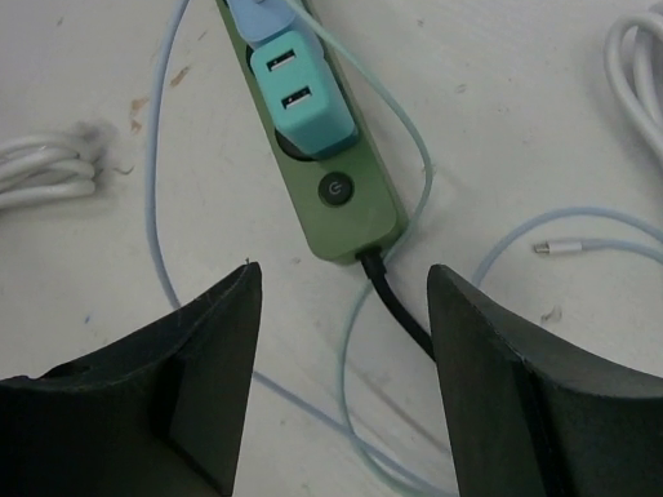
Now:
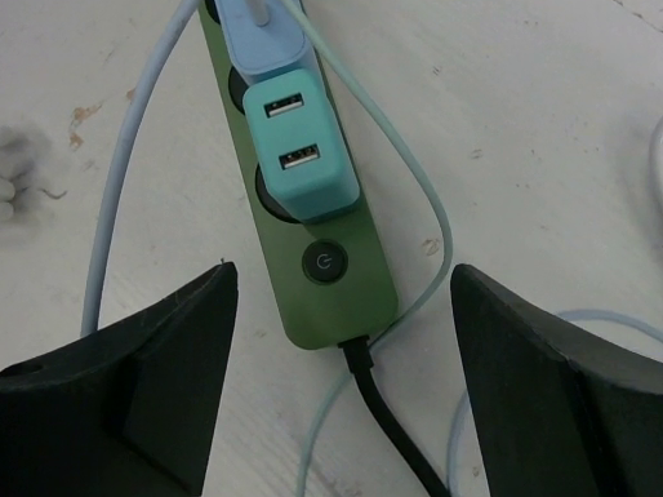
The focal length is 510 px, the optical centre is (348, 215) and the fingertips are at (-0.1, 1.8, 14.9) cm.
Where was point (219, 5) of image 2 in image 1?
out of view
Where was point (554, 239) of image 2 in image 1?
[534, 151]
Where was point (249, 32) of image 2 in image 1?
[250, 9]
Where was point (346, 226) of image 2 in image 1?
[350, 158]
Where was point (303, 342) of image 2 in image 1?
[326, 254]
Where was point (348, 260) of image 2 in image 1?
[355, 184]
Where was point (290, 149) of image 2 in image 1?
[289, 93]
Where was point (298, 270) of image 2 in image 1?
[316, 198]
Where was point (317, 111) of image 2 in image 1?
[307, 61]
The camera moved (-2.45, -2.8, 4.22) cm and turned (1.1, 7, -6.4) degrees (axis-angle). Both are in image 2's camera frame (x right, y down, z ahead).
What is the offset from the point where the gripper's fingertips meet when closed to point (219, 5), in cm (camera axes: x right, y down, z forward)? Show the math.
Match in image 1: out of view, so can't triangulate
Estimated depth ≈ 17.1 cm
Right of the camera = (x - centre x) * depth / focal length = (219 - 348) * 17.1 / 510 = -4.3 cm
Down from the camera = (y - centre y) * depth / focal length = (5 - 215) * 17.1 / 510 = -7.0 cm
Offset = (right, down, depth) - fingertips = (-4.3, -7.0, 17.1) - (-0.1, 1.8, 14.9) = (-4.2, -8.8, 2.2) cm
Is that point where the fingertips would close? no
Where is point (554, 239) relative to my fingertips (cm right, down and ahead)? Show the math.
Match in image 1: (534, 151)
Lens distortion: small
Corrected for the turn = (534, 151) rotated by (-1.1, -7, 6.4) degrees = (471, 180)
Parallax in x = 471 - 554 = -83 px
Pixels from centre = 471 - 348 = 123 px
Depth = (focal length * move right - pixels from centre * move ahead) / parallax = (510 * (-2.45) - 123 * 4.22) / (-83) = (-1249.5 - 519.06) / (-83) = -1768.56 / (-83) = 21.3 cm
Right of the camera = (x - centre x) * depth / focal length = (554 - 348) * 21.3 / 510 = 8.6 cm
Down from the camera = (y - centre y) * depth / focal length = (239 - 215) * 21.3 / 510 = 1.0 cm
Offset = (right, down, depth) - fingertips = (8.6, 1.0, 21.3) - (-0.1, 1.8, 14.9) = (8.7, -0.8, 6.4) cm
Is that point where the fingertips would close? no
